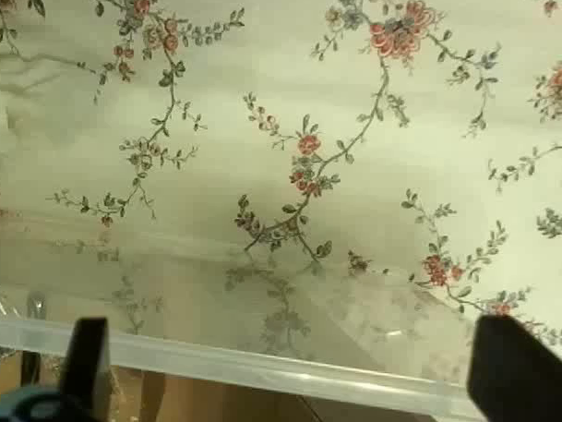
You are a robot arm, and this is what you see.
How far does the camera sit from the point at (161, 41)?
=> Around 47.7 cm.
How far does the camera sit from the point at (235, 415)?
=> Around 52.4 cm.
How far does the camera sit from the point at (408, 291)?
=> Around 52.1 cm.
How far does the camera sit from the point at (87, 142)?
=> Around 48.4 cm.
How far does the camera sit from the point at (360, 20)?
=> Around 48.8 cm.
How far does the camera sit from the point at (524, 102)?
=> Around 51.1 cm.
Please report the distance between the lens and the point at (382, 248).
=> Around 52.1 cm.
If you measured straight from the point at (235, 415) to the point at (408, 291) with a ruler, what would you get?
=> Looks like 16.2 cm.
